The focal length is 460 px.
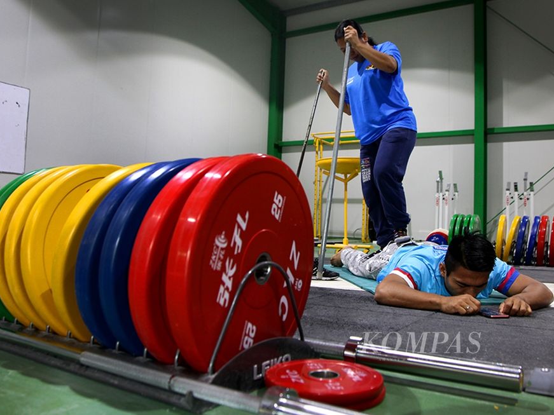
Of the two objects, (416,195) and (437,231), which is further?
(416,195)

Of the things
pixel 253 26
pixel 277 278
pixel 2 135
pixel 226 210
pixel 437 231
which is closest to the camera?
pixel 226 210

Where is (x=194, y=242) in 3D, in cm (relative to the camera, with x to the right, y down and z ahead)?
(-15, 6, 82)

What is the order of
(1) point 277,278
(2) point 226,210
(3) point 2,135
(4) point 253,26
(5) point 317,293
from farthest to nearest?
(4) point 253,26 → (3) point 2,135 → (5) point 317,293 → (1) point 277,278 → (2) point 226,210

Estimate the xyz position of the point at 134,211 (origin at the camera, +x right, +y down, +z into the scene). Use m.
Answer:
(-0.29, 0.01, 0.92)

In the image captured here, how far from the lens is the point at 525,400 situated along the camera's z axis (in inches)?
38.1

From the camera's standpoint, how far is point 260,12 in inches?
353

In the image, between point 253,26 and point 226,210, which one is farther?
point 253,26

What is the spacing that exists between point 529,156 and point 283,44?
5157mm

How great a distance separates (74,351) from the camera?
1.03 meters

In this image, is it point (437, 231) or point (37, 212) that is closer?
point (37, 212)

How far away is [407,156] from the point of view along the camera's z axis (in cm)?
301

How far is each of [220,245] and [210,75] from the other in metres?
7.59

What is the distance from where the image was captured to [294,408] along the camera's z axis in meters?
0.68

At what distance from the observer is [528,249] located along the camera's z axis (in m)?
4.28

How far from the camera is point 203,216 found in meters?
0.83

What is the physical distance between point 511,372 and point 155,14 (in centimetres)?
720

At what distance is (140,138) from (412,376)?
20.5ft

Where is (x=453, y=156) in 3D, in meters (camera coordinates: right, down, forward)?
(3.01, -0.88, 8.03)

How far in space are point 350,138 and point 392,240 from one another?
575 cm

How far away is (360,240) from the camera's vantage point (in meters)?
8.19

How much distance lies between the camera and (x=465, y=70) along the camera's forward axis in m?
8.03

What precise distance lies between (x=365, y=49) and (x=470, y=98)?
588cm
